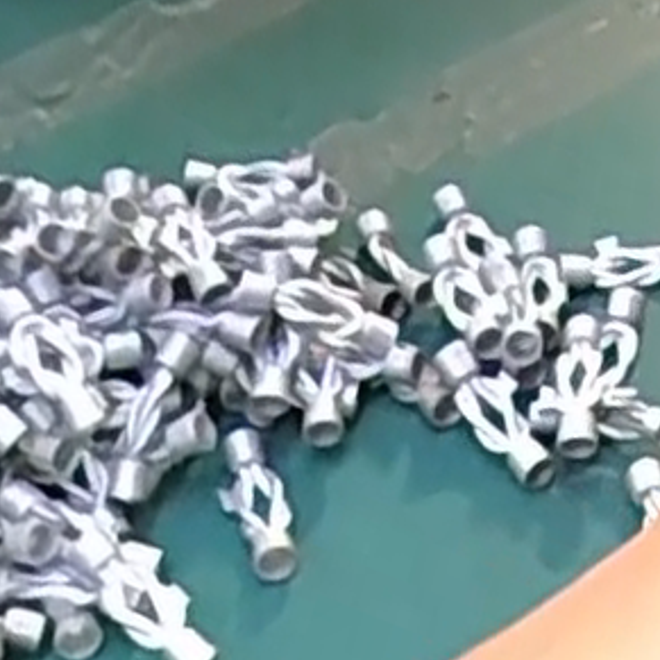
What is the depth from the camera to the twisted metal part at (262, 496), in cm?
33.8
